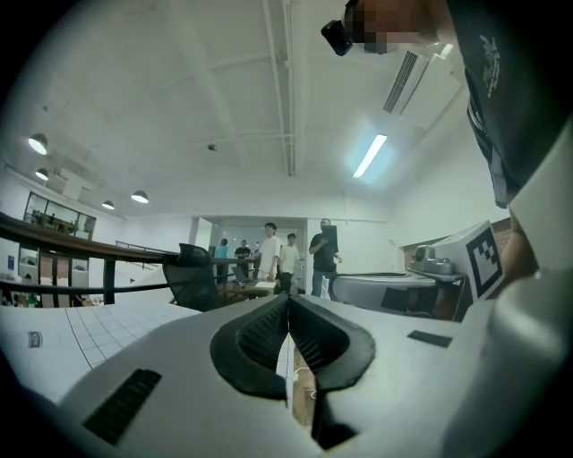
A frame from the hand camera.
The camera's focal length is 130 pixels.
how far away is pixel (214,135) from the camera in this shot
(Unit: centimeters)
246.7
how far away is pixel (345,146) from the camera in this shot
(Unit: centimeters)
260.5
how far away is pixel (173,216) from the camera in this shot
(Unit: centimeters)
365.2
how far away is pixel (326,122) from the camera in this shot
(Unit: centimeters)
212.5
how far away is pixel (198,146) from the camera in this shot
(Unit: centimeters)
270.4
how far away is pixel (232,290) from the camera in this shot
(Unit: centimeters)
121.4
